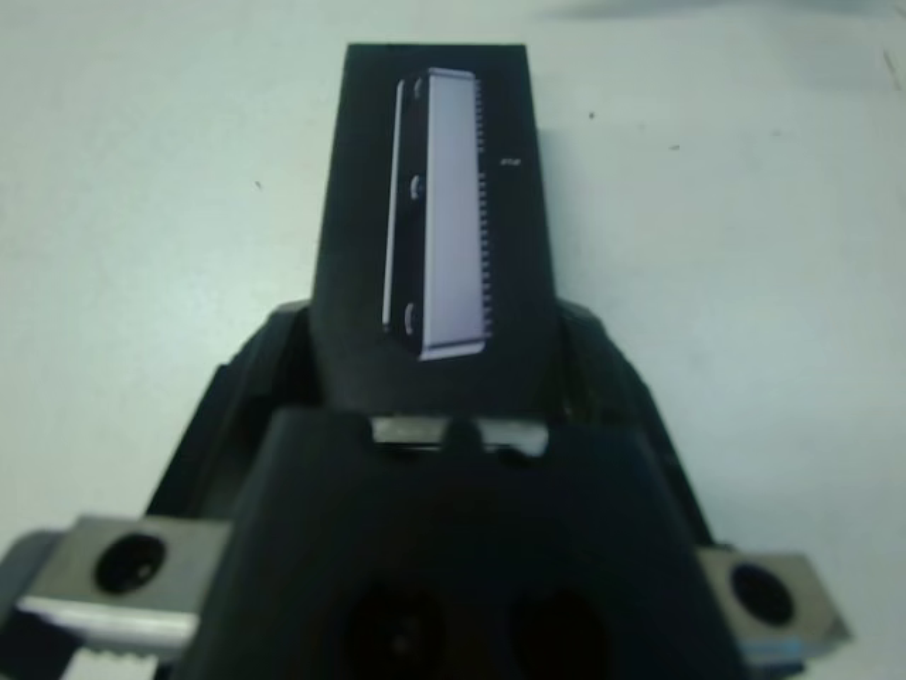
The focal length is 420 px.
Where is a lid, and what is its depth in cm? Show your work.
Position in the image: (429, 227)
Opposite edges: (322, 230), (545, 230)
Apparent size = 545 − 322 = 223 px
Physical size ≈ 5.5 cm
Depth = focal length × physical size ÷ apparent size = 420 × 5.5 ÷ 223 = 10.4 cm
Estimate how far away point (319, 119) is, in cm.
17.0
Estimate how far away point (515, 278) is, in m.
0.097
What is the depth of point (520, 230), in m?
0.101
